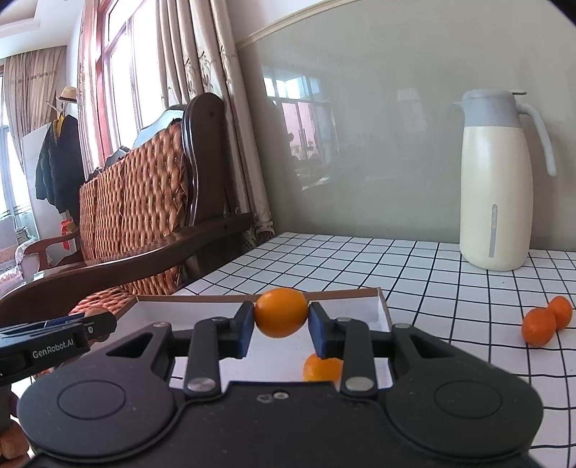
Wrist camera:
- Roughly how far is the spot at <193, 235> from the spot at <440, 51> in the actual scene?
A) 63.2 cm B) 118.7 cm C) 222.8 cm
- A) 63.2 cm
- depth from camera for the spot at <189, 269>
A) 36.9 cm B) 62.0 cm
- B) 62.0 cm
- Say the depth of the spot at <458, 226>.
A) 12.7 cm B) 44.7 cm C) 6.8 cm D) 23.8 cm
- B) 44.7 cm
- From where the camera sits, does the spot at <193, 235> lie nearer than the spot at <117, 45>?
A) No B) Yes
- B) Yes
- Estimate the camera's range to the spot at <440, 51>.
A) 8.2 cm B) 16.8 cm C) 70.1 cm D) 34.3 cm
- D) 34.3 cm
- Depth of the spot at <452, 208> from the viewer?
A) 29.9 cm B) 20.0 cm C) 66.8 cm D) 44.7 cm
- D) 44.7 cm
